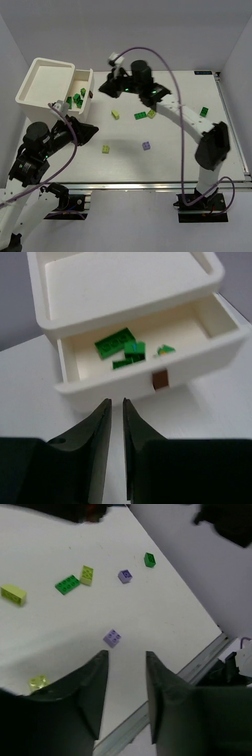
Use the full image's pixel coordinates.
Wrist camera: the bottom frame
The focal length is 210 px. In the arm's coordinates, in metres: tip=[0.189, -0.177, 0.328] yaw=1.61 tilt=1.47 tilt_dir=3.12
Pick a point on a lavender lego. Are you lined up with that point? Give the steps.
Lavender lego: pixel (112, 637)
Going straight down, the gripper lands at: (46, 720)
Error right in the picture ≈ 0.109 m
Error up in the picture ≈ 0.203 m
Picture right, in the arm's axes = (cos(yaw), sin(yaw)) = (cos(1.61), sin(1.61)) = (-0.039, 0.999)
Picture up, in the arm's axes = (-sin(yaw), cos(yaw)) = (-0.999, -0.039)
Move = error right × picture right + error up × picture up = 0.109 × (-0.039, 0.999) + 0.203 × (-0.999, -0.039) = (-0.207, 0.101) m
Target = tip + move = (0.189, -0.177) + (-0.207, 0.101) = (-0.018, -0.076) m
Length of the move = √((-0.207)² + 0.101²) = 0.230 m
Lined up (within 0.02 m)? 0.230 ≥ 0.02, so no
